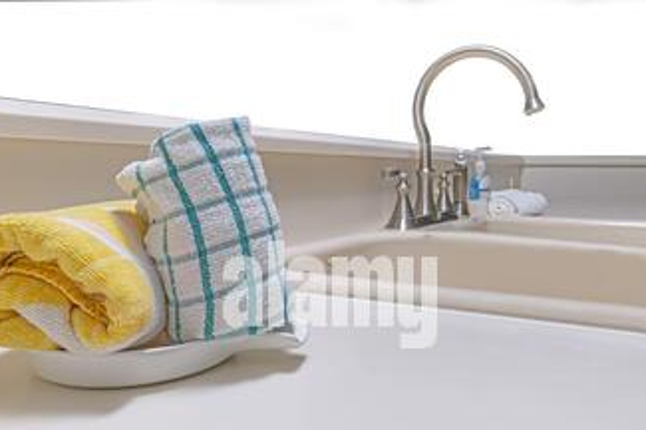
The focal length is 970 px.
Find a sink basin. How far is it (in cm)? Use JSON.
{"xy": [603, 231], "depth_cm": 205.3}
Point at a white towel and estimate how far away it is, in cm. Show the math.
Location: (211, 231)
Edges: (185, 124), (237, 333)
Size in the image = √((237 − 185)² + (333 − 124)²) = 215 px
Physical size ≈ 17.5 cm
Distance = focal length × physical size ÷ size in the image = 970 × 17.5 ÷ 215 = 79.0 cm
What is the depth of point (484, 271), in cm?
169.5
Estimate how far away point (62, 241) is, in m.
0.720
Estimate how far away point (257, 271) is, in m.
0.810
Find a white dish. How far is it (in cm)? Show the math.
Location: (158, 359)
Edges: (38, 375), (307, 337)
Size in the image = √((307 − 38)² + (375 − 337)²) = 272 px
Physical size ≈ 21.3 cm
Distance = focal length × physical size ÷ size in the image = 970 × 21.3 ÷ 272 = 76.0 cm
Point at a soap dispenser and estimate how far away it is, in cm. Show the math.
Location: (478, 186)
Edges: (478, 219), (482, 146)
Size in the image = √((482 − 478)² + (219 − 146)²) = 73 px
Physical size ≈ 16.5 cm
Distance = focal length × physical size ÷ size in the image = 970 × 16.5 ÷ 73 = 219.2 cm
